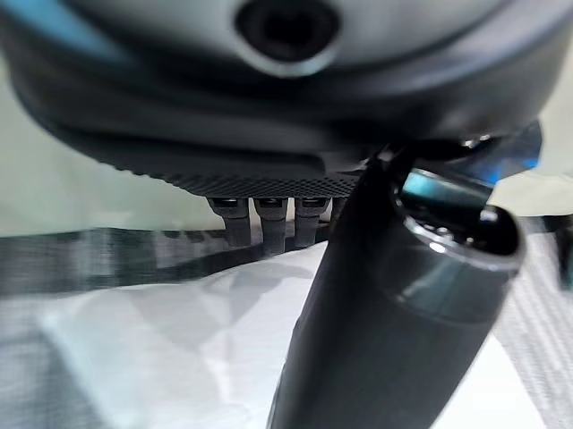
Question: How far into the scene is the surface at (334, 287), counting from the camera (m)? Tell me briefly.
Answer: 0.073 metres, roughly.

Question: Could you check if the surface at (339, 290) is closer to the camera than 0.03 metres? Return a boolean.
Answer: false

Question: What's the z-distance of the surface at (419, 270) from the camera (m)? Tell me briefly.
Answer: Approximately 0.055 metres.

Question: Range to the surface at (409, 331) (m)? Tell me briefly.
Answer: 0.059 metres or so.

Question: I'd like the distance from the camera to the surface at (443, 218). (in m) Answer in a sentence.
Answer: Its depth is about 0.061 metres.

Question: Please tell me the depth of the surface at (292, 16) as seen from the camera. (in m) Tell me briefly.
Answer: 0.042 metres.

